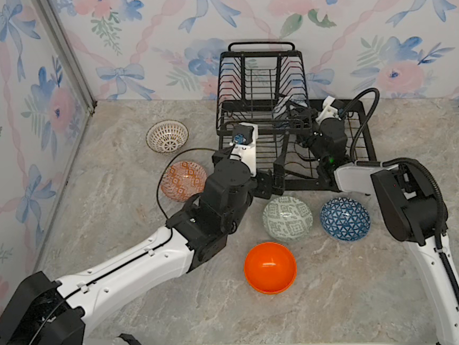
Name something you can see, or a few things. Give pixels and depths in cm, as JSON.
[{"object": "orange plastic bowl", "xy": [270, 267], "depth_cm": 87.3}, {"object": "white lattice bowl", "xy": [168, 136], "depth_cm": 111.6}, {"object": "dark blue patterned bowl", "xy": [346, 220], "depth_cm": 96.3}, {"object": "green patterned bowl", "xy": [288, 218], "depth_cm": 96.1}]
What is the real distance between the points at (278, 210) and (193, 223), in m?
0.389
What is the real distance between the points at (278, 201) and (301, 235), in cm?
9.6
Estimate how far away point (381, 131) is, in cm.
115.9
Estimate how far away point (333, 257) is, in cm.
92.1
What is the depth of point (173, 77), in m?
1.194
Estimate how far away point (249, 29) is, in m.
1.068
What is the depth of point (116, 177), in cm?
106.2
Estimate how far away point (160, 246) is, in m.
0.546
